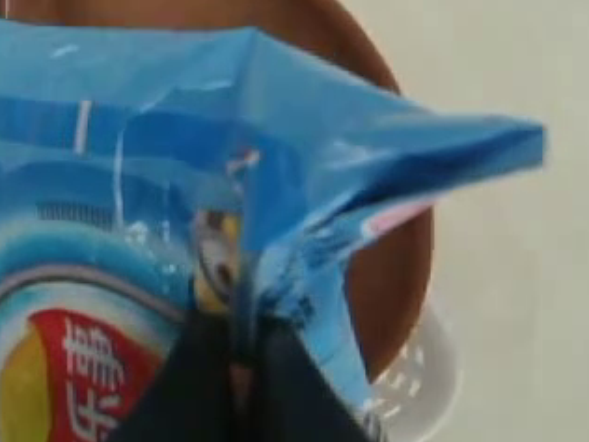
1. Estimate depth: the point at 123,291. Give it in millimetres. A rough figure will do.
approximately 135mm
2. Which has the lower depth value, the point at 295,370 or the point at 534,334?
the point at 295,370
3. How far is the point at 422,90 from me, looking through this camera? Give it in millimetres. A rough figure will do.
approximately 362mm
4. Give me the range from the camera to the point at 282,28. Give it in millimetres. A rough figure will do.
approximately 245mm
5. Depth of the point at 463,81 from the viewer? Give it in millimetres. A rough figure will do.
approximately 370mm
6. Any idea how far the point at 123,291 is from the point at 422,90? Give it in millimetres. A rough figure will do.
approximately 247mm
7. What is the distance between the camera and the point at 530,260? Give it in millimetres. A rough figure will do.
approximately 387mm
